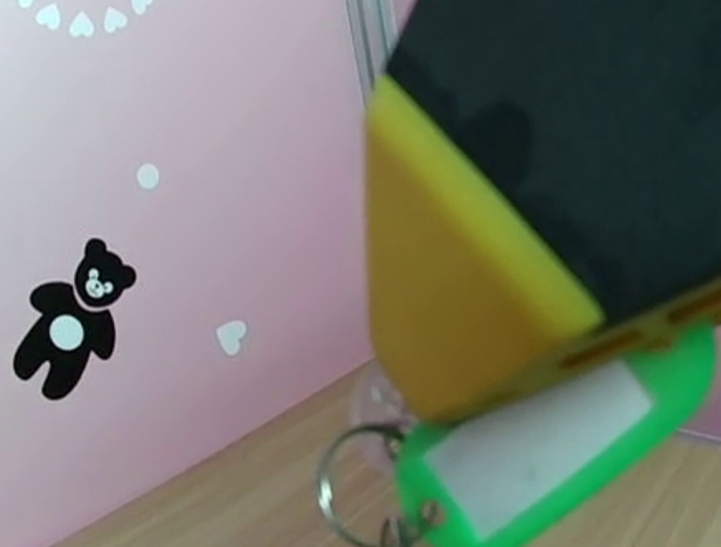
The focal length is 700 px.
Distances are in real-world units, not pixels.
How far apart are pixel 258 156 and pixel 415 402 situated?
0.648m

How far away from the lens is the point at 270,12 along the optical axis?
2.289ft

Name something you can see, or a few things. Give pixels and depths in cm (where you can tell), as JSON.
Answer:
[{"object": "green-headed key", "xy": [534, 476], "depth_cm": 8.2}, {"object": "keyring", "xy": [343, 485]}]

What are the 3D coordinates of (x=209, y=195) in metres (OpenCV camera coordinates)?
(-0.149, -0.076, 0.675)

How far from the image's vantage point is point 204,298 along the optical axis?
68.2 cm

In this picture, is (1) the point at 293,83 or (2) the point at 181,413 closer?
(2) the point at 181,413

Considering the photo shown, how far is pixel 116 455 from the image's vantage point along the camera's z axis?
620 mm

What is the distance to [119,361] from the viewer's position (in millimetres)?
622

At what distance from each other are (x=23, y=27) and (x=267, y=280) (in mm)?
361

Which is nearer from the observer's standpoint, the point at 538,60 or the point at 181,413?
the point at 538,60

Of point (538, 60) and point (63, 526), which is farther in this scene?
point (63, 526)

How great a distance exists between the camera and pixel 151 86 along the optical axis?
619 mm

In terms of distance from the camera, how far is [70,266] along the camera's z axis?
0.582 metres

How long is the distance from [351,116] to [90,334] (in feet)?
1.262

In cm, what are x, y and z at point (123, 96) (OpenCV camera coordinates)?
(-22.1, -16.1, 60.1)

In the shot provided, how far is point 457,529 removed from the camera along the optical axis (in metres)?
0.088

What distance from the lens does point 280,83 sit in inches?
28.30
